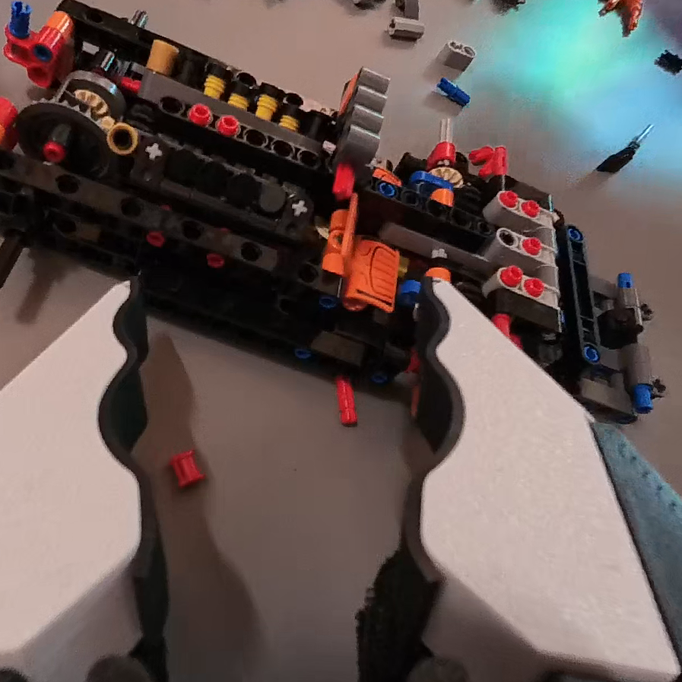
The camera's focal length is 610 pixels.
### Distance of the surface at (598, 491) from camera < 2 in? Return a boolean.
false

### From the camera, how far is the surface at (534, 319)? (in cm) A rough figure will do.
~18 cm

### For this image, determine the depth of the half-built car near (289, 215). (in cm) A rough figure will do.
~16 cm

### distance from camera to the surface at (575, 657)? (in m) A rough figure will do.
~0.06 m

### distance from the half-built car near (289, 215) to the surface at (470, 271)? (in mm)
~60 mm

